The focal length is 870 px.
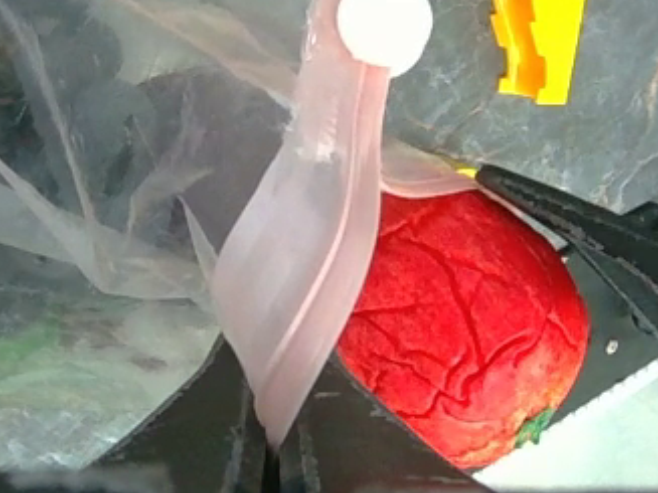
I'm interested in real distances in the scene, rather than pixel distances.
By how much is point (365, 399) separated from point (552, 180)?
42.2 centimetres

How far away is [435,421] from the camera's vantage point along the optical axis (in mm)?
190

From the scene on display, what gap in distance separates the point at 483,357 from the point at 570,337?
22 mm

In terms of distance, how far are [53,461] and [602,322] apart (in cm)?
34.1

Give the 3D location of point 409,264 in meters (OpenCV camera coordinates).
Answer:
(0.017, 0.004, 0.192)

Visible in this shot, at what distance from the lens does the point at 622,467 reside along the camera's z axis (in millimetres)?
629

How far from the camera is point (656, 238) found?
0.183 m

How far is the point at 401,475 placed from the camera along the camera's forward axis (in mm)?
77

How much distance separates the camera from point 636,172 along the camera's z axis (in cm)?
53.3

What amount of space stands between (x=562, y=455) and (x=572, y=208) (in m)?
0.438

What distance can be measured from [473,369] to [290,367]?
0.304ft

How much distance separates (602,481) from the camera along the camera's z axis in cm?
62.5

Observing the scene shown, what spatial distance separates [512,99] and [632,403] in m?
0.259

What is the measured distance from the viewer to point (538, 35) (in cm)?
41.7

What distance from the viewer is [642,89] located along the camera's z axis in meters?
0.512

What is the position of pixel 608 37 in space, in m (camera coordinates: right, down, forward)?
(0.155, -0.116, 0.484)

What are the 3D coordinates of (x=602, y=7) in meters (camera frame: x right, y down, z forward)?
(0.149, -0.131, 0.474)

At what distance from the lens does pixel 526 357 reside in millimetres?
192
